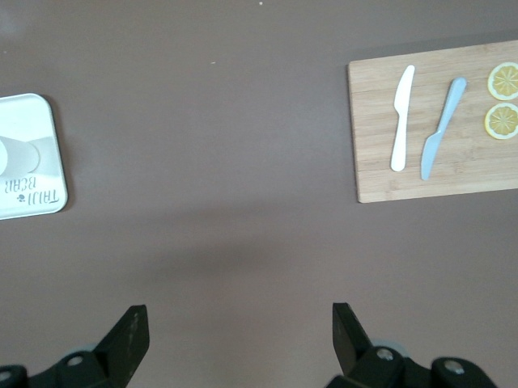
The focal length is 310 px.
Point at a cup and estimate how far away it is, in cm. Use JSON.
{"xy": [19, 155], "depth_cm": 55.6}
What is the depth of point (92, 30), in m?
0.55
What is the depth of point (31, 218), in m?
0.59
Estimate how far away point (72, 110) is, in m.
0.57
